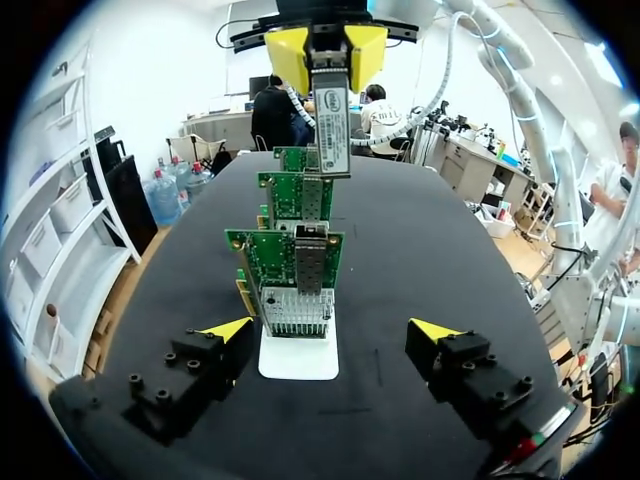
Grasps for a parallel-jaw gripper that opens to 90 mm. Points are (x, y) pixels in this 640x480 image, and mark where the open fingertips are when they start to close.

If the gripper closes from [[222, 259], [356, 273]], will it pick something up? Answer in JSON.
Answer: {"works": true}

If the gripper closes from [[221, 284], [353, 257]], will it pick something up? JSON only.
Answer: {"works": true}

